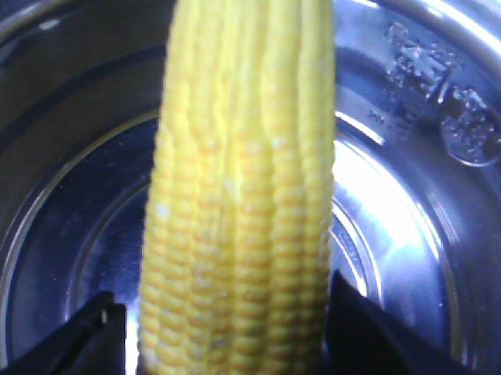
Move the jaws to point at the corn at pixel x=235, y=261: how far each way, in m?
0.001 m to the right, 0.027 m up
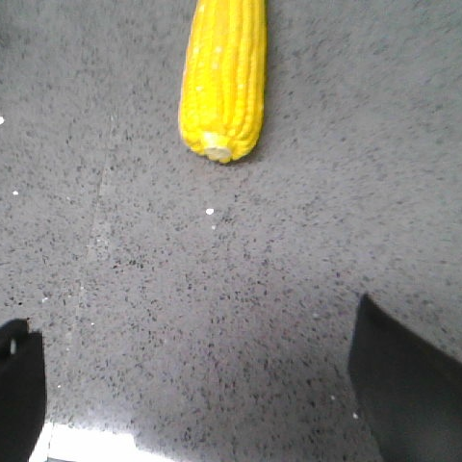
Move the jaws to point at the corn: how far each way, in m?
0.018 m to the right, 0.051 m up
